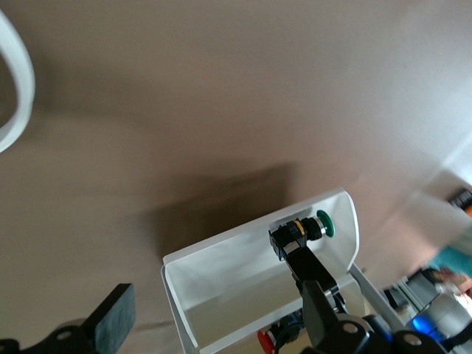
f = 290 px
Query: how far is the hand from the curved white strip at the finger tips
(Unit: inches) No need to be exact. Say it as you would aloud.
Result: Nine inches
